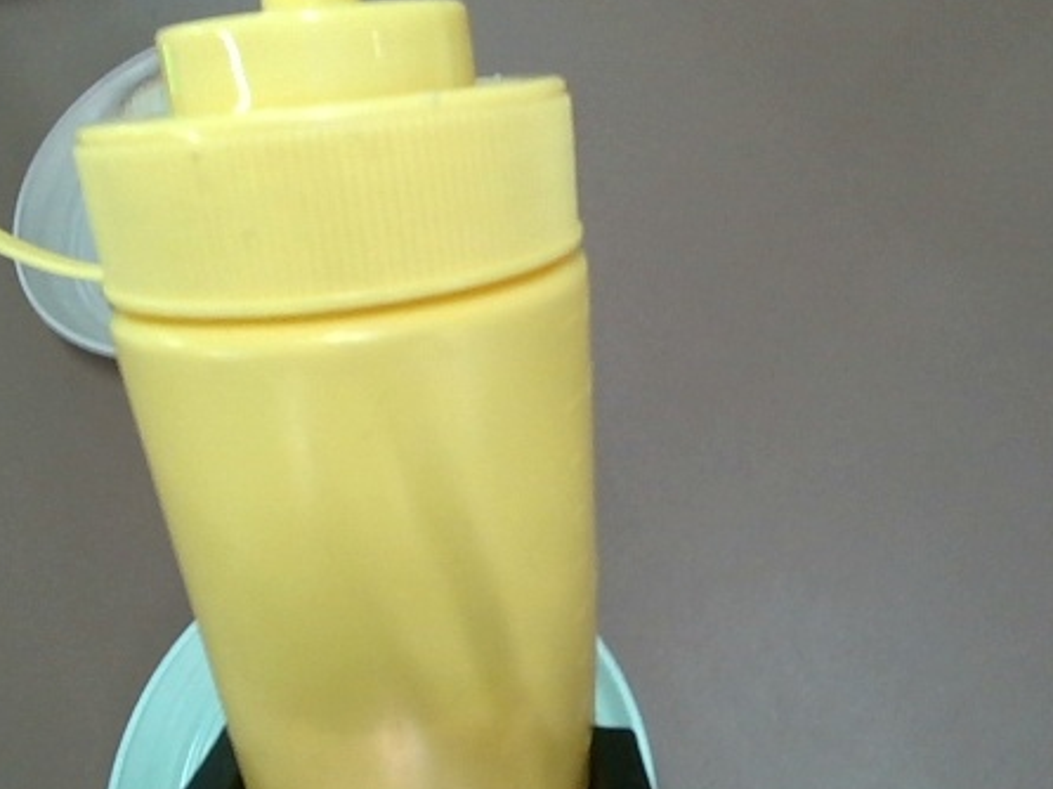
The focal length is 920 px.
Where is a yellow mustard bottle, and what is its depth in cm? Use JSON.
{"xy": [341, 235], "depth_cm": 8.1}
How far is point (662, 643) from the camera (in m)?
0.342
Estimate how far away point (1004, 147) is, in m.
0.394
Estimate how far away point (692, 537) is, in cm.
35.5
